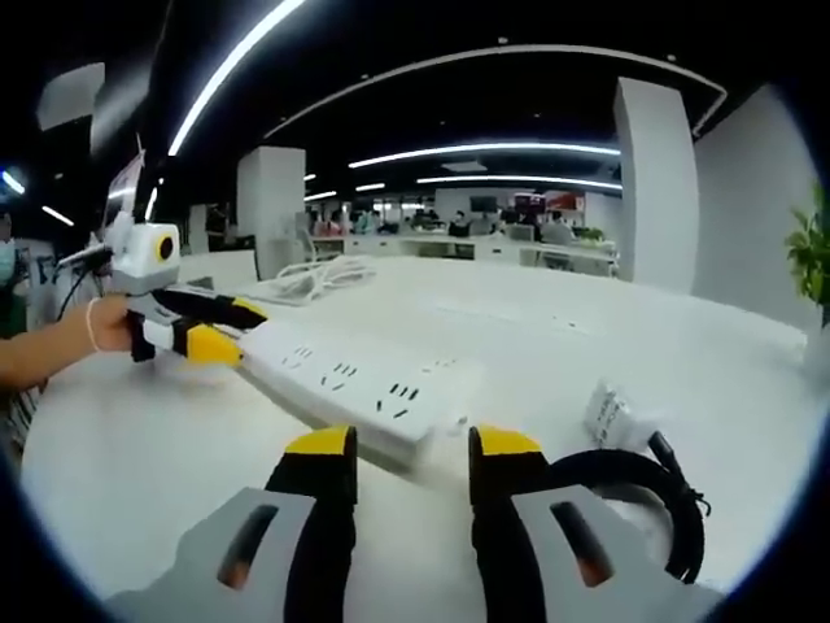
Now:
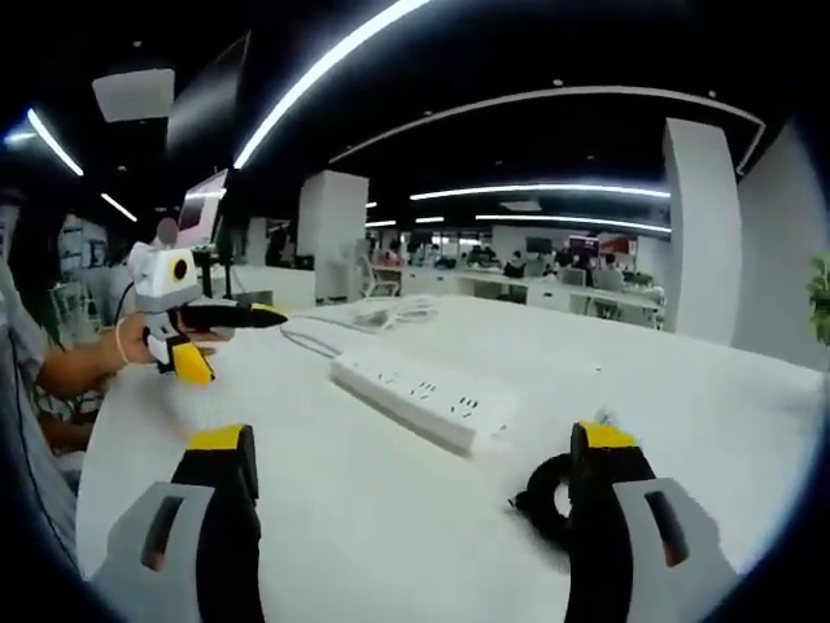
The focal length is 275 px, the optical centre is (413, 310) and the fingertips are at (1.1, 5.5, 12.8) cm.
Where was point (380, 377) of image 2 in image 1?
[285, 361]
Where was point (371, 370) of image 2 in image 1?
[277, 354]
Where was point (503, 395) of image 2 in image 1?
[458, 371]
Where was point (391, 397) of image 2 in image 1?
[293, 388]
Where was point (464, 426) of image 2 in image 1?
[399, 431]
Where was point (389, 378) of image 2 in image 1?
[296, 361]
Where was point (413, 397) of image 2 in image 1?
[323, 388]
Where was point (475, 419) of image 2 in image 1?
[414, 419]
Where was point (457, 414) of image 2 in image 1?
[386, 413]
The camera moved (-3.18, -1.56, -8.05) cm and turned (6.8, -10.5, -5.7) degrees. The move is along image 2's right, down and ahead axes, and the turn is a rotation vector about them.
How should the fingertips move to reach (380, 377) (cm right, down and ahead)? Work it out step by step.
In image 1: (285, 361)
Lens distortion: too large to triangulate
Depth ≈ 27.8 cm
Right of the camera ≈ -3.4 cm
Down from the camera ≈ 7.0 cm
From the fingertips = (right, down, depth) − fingertips = (-3.4, 7.0, 27.8) − (1.1, 5.5, 12.8) = (-4.5, 1.5, 15.0) cm
Between the fingers? no
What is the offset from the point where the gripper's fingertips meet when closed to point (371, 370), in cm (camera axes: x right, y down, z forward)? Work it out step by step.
In image 1: (277, 354)
Lens distortion: too large to triangulate
Depth ≈ 29.0 cm
Right of the camera ≈ -4.5 cm
Down from the camera ≈ 6.6 cm
From the fingertips = (right, down, depth) − fingertips = (-4.5, 6.6, 29.0) − (1.1, 5.5, 12.8) = (-5.6, 1.1, 16.2) cm
Between the fingers? no
